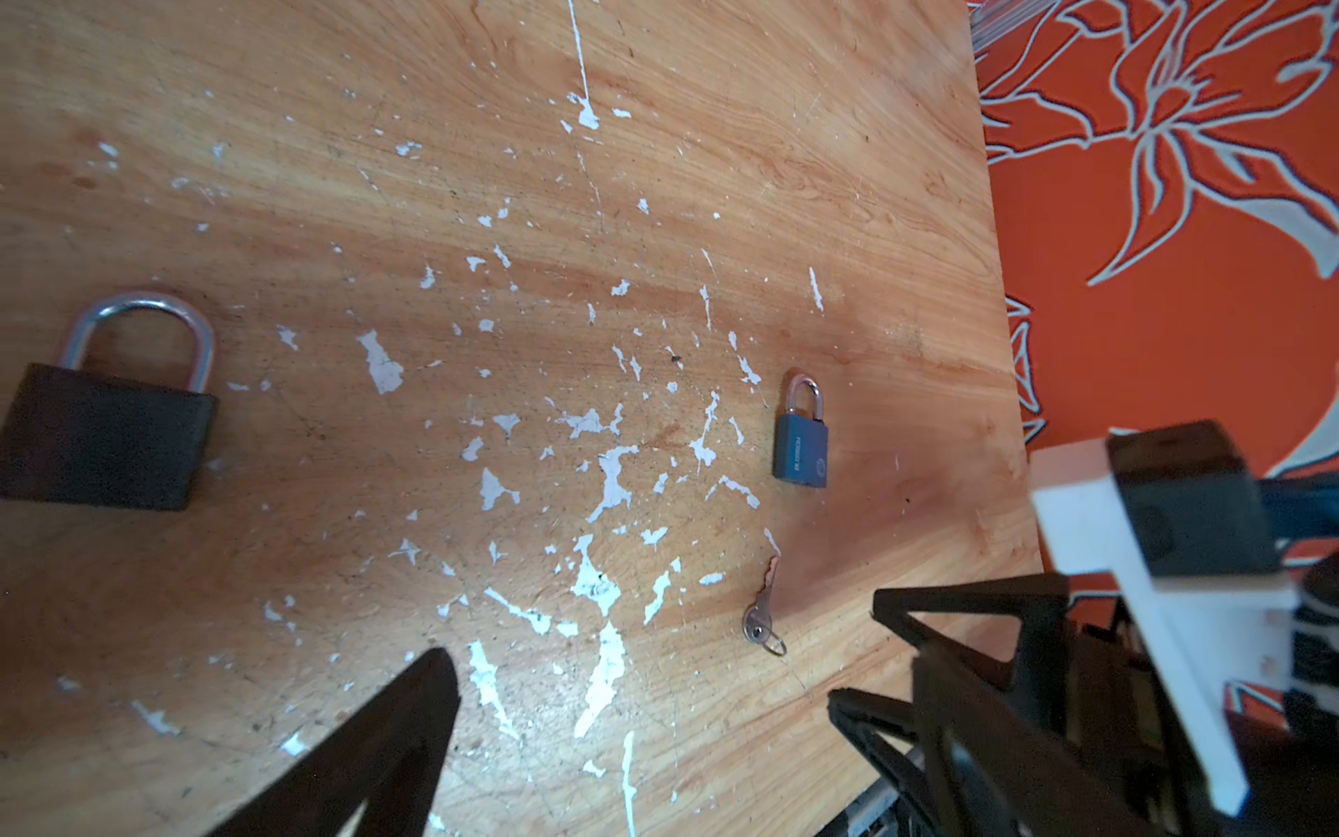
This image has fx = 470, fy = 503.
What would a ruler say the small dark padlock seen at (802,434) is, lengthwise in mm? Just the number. 66
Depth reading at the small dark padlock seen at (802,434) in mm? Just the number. 267
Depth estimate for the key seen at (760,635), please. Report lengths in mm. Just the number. 248
